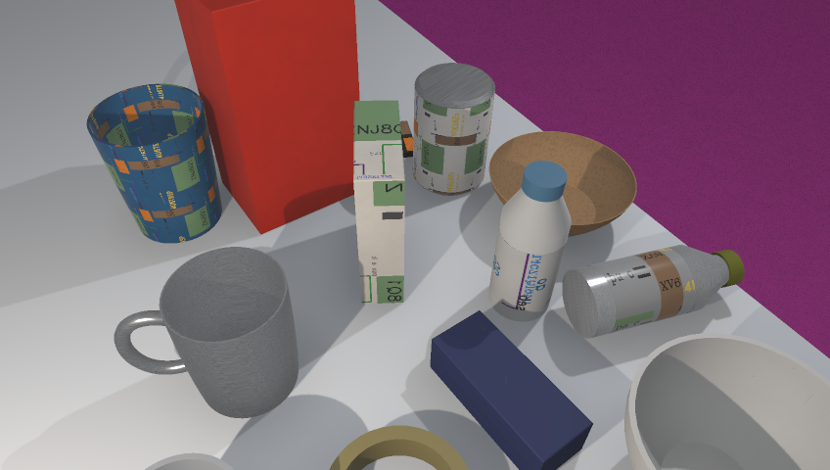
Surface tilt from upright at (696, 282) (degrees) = 45°
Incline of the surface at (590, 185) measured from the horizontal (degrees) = 50°
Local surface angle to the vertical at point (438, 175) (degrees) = 0°
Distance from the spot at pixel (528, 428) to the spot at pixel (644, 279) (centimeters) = 15 centimetres
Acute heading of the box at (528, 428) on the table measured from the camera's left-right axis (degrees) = 54°
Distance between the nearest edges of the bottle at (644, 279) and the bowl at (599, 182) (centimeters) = 4 centimetres
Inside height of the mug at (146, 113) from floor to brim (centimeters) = 11 centimetres
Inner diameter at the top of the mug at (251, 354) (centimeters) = 8 centimetres
